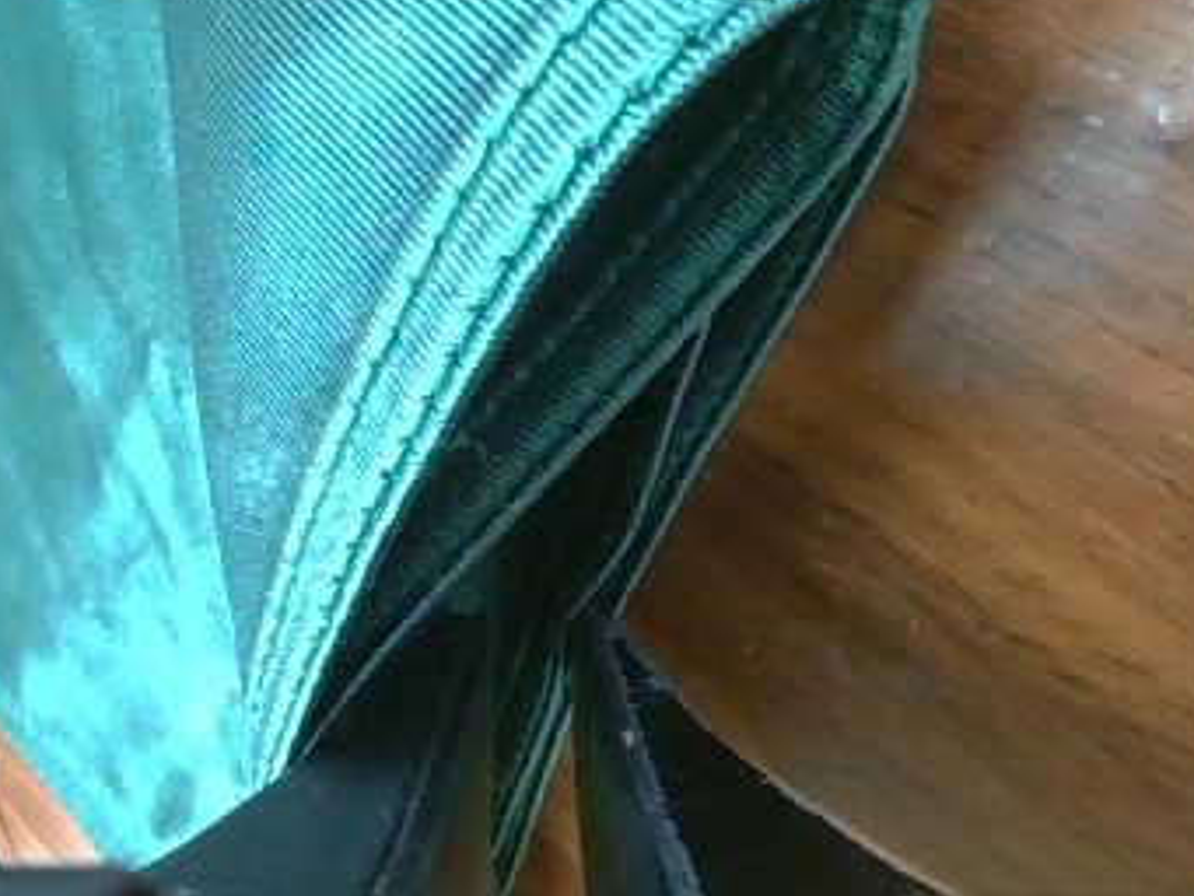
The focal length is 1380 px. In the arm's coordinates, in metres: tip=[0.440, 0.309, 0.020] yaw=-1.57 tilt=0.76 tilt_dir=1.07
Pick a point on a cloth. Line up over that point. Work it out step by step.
Cloth: at (229, 110)
Where the gripper would land: (564, 613)
Gap right in the picture ≈ -0.012 m
Gap up in the picture ≈ 0.061 m
Picture right, in the arm's axes = (cos(yaw), sin(yaw)) = (cos(-1.57), sin(-1.57)) = (0.001, -1.000)
Picture up, in the arm's axes = (-sin(yaw), cos(yaw)) = (1.000, 0.001)
Move = gap right * picture right + gap up * picture up = -0.012 * (0.001, -1.000) + 0.061 * (1.000, 0.001) = (0.061, 0.012) m
Target = tip + move = (0.440, 0.309) + (0.061, 0.012) = (0.501, 0.321) m
Length of the move = sqrt(0.061^2 + 0.012^2) = 0.062 m
Lined up to begin with (within 0.02 m)? 0.062 >= 0.02, so no
